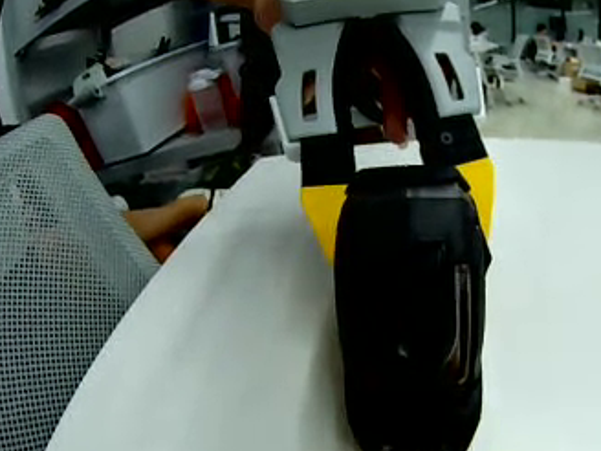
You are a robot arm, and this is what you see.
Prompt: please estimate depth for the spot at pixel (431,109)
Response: Looks like 15.7 cm.

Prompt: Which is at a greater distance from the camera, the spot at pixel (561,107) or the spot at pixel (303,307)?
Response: The spot at pixel (561,107) sits farther back.

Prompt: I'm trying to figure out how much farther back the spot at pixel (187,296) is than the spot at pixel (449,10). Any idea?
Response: The spot at pixel (187,296) sits 9.6 cm further back.

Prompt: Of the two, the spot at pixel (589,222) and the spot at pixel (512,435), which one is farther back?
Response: That's the spot at pixel (589,222).

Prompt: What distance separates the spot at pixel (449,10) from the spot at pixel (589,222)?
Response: My estimate is 17.2 cm.

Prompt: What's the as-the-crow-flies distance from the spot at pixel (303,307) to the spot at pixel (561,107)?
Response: My estimate is 380.8 cm.

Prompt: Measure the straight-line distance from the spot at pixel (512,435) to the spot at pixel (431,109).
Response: My estimate is 13.8 cm.

